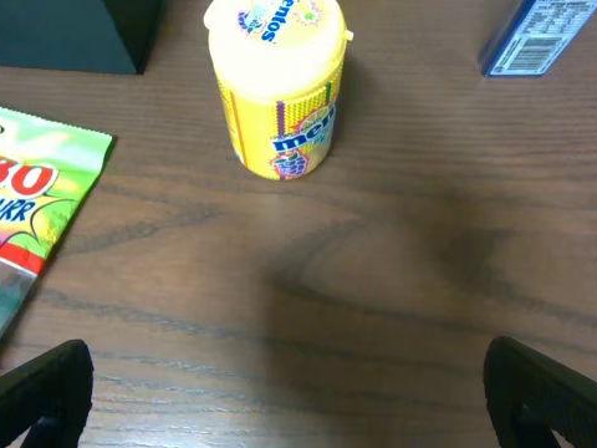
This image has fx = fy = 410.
1. Which way is the blue Oreo pack @ 529,42 from the fingertips, left or right, and how far? Answer in inches. Format: JSON Count right as positive.
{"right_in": 5.5}
2. How far is the blue Oreo pack @ 529,42 from me, looking through this camera? Answer in inches. Format: JSON
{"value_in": 8.9}
